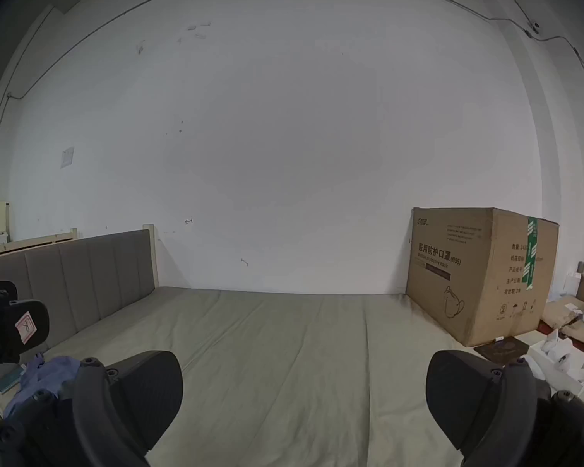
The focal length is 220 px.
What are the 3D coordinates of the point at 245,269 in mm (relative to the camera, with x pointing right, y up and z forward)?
(-253, -193, 1165)

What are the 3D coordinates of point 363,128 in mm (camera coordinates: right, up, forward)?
(376, 572, 1061)

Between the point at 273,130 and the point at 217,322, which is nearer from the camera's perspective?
the point at 217,322

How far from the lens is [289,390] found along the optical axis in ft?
1.443

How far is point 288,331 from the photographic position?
0.738 m

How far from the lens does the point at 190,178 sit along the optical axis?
1.137 meters

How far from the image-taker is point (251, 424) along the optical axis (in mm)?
330

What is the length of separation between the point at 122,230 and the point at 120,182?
0.319 metres

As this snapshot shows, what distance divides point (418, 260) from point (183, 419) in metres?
1.167

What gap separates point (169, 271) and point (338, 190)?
3.533 feet

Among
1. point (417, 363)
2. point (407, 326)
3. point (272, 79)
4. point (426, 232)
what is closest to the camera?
point (417, 363)

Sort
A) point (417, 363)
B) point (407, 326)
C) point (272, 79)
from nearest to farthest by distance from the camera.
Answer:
1. point (417, 363)
2. point (407, 326)
3. point (272, 79)

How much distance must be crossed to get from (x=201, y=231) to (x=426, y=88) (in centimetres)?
159.2

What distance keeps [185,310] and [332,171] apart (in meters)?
0.974

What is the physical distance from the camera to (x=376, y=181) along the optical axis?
3.581ft

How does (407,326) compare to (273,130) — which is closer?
(407,326)

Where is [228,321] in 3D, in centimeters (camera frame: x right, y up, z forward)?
(-25.5, -34.2, 79.7)

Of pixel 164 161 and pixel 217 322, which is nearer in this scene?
pixel 217 322

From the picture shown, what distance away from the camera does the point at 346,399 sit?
402 millimetres

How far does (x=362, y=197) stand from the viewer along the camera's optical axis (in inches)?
43.52

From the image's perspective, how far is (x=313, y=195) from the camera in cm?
111.7

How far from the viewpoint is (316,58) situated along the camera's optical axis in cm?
102.9

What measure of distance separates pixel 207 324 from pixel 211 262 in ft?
1.540
